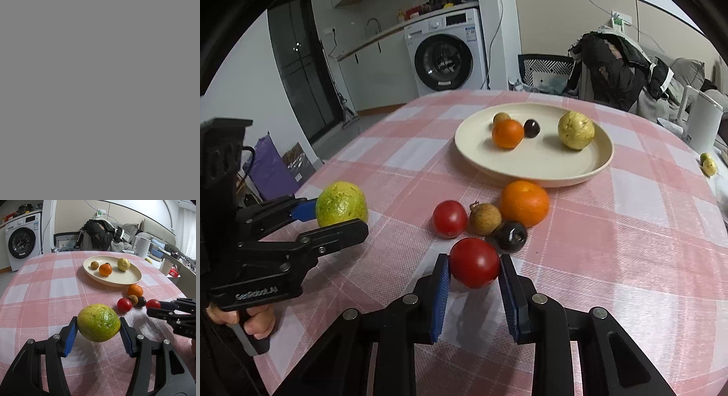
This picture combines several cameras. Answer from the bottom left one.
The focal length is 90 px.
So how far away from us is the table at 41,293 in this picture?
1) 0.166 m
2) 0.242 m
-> 2)
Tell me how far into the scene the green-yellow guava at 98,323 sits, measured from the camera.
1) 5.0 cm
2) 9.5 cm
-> 2)
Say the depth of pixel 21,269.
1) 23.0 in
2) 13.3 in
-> 2)
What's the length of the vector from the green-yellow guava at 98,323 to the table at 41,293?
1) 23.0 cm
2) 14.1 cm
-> 1)
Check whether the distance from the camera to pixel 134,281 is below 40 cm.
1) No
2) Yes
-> 2)
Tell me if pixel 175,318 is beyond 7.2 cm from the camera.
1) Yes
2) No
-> 1)
